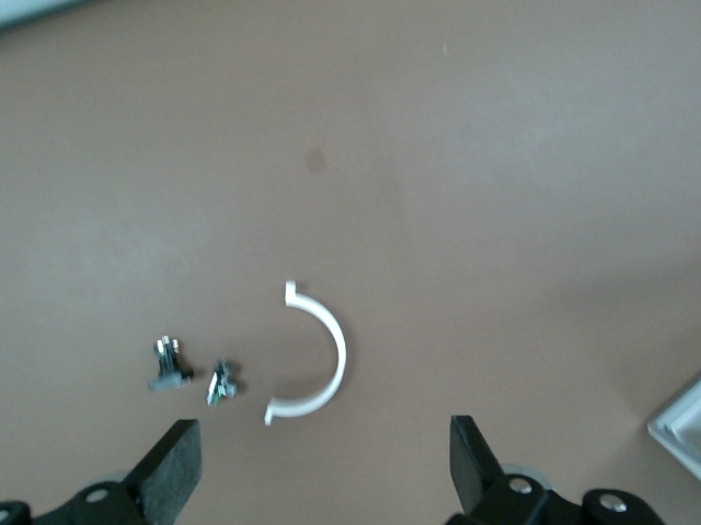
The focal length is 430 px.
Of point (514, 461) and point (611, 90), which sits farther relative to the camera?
point (514, 461)

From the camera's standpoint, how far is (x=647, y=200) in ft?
1.739

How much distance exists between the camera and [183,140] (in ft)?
1.834

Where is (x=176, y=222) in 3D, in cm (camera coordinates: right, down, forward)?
(-23.9, -6.0, 57.1)

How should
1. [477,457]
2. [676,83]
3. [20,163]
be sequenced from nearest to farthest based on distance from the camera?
[477,457], [676,83], [20,163]

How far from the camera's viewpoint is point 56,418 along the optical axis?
613mm

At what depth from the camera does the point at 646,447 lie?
0.561m

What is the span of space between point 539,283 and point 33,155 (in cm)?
70.1

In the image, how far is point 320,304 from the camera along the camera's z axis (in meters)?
0.566

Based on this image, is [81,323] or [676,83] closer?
[676,83]

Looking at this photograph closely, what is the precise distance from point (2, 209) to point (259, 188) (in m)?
0.364

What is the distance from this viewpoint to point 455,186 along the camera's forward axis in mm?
543

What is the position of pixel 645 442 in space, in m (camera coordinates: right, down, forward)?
(0.389, 0.234, 0.561)

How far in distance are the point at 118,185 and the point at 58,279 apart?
16.1 centimetres

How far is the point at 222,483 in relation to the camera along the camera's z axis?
607mm

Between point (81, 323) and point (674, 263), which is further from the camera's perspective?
point (81, 323)

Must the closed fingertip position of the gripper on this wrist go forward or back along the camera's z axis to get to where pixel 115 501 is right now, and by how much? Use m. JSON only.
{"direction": "back", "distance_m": 0.063}

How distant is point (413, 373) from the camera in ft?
1.877

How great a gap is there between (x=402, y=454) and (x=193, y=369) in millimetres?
314

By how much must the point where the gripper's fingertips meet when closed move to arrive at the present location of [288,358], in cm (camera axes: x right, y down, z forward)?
(-7.9, 6.2, 41.6)

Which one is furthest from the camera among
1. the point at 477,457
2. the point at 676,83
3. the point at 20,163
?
the point at 20,163

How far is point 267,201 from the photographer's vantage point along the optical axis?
1.839 feet

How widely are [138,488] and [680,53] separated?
0.681m

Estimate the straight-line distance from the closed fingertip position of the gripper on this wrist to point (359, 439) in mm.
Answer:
458

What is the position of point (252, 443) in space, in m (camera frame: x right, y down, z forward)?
(-0.143, 0.250, 0.598)

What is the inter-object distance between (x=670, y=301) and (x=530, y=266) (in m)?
0.185

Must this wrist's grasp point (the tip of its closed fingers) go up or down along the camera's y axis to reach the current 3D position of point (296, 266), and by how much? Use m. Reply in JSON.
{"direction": "up", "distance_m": 0.063}
